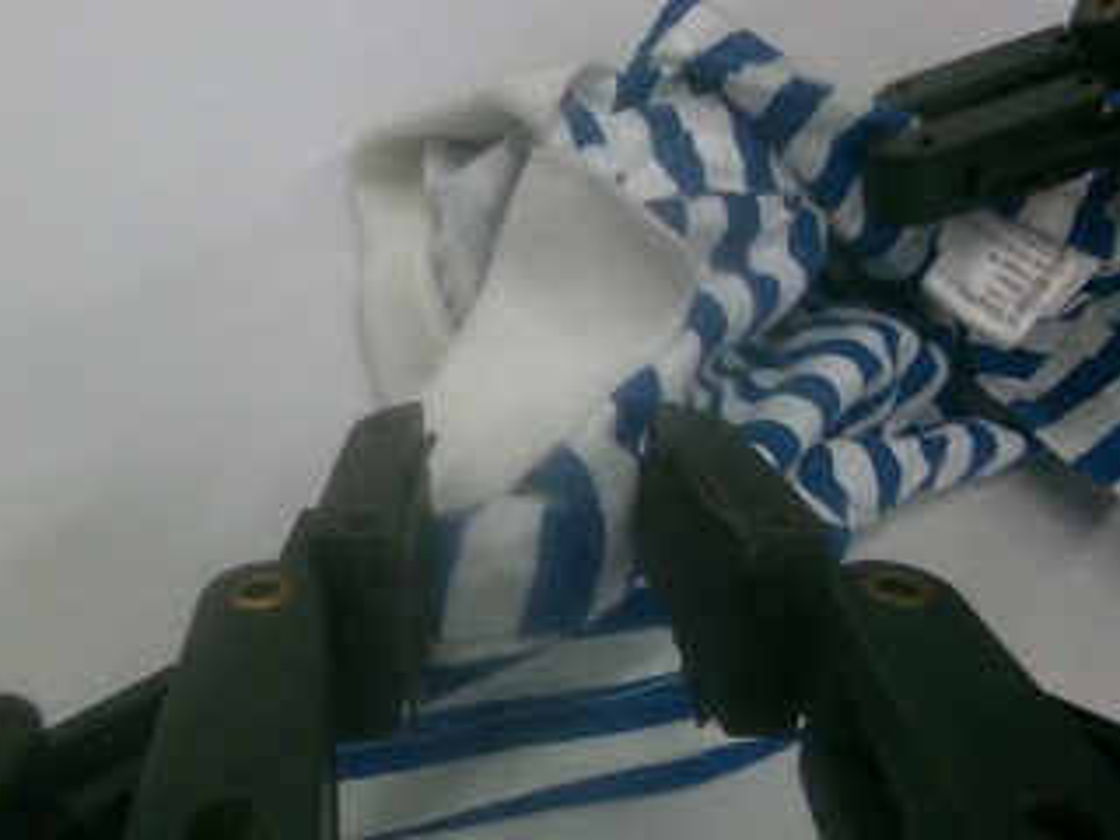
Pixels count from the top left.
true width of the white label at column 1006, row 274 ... 29 mm
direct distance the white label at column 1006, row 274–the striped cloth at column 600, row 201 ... 114 mm
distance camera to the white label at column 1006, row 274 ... 166 mm
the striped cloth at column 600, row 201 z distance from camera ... 112 mm
